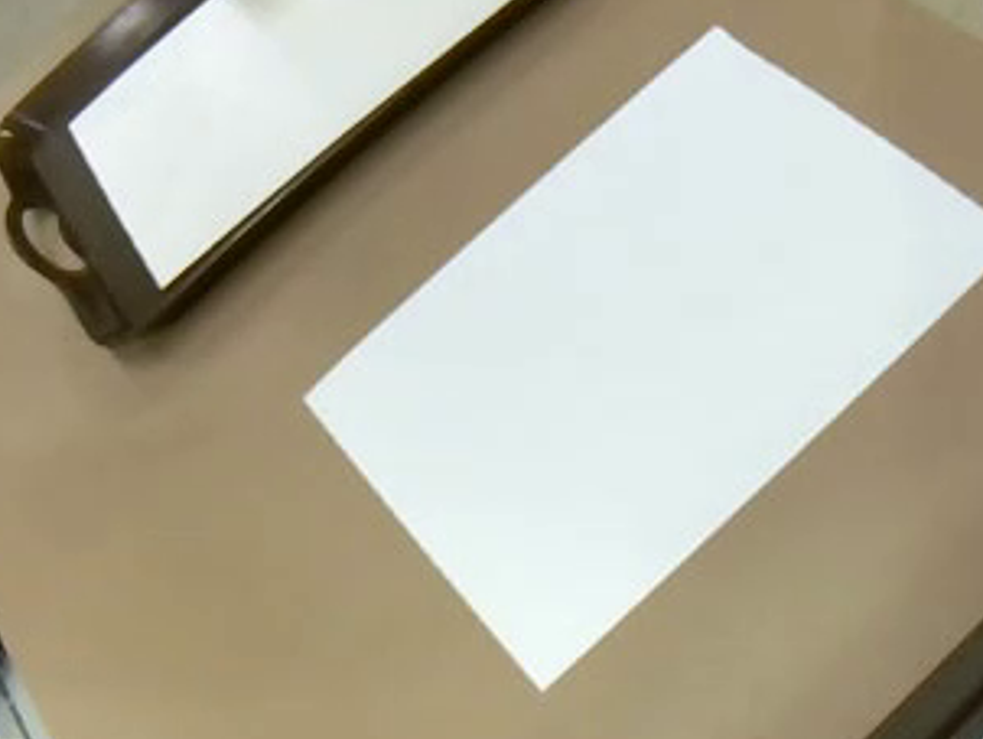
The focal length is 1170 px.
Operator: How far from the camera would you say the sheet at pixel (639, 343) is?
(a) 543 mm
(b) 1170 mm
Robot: a
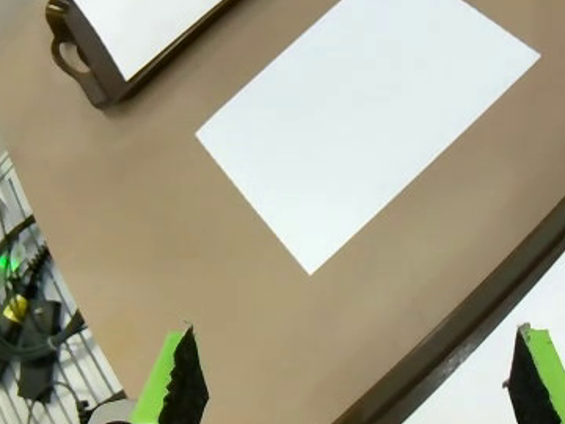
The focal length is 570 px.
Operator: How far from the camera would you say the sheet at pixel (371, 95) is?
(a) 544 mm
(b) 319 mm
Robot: a
